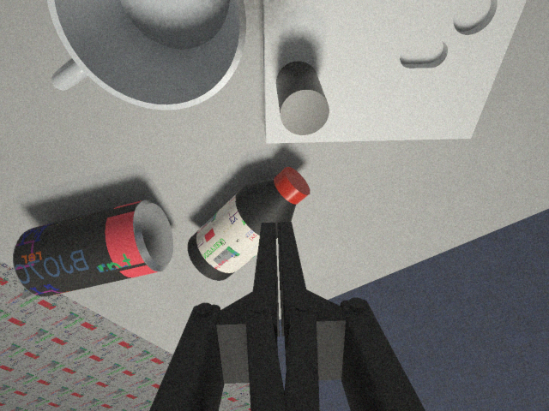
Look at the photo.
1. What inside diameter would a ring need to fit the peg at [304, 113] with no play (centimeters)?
Around 2.9 centimetres.
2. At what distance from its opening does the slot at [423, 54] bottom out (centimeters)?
Around 0.8 centimetres.
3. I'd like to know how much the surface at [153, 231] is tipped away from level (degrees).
Around 90 deg.
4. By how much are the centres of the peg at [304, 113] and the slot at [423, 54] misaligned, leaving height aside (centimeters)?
Around 8.5 centimetres.
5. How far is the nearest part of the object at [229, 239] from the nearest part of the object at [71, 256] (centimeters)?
Around 1.6 centimetres.
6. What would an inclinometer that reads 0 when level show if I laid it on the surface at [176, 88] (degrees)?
Around 84 deg.
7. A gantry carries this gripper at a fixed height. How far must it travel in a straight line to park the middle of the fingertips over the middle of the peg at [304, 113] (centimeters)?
Around 2.7 centimetres.
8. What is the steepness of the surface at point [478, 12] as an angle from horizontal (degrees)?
Around 0 deg.
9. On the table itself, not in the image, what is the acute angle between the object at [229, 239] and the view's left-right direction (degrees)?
Around 47 deg.
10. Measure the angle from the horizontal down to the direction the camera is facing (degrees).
Around 49 deg.
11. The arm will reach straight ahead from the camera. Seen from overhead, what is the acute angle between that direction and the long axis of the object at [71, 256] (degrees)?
Around 79 deg.
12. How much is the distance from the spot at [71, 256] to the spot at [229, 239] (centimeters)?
Around 13.2 centimetres.
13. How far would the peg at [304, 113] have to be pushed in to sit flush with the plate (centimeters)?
Around 4.7 centimetres.
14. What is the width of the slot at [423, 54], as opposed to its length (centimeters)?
Around 1.8 centimetres.
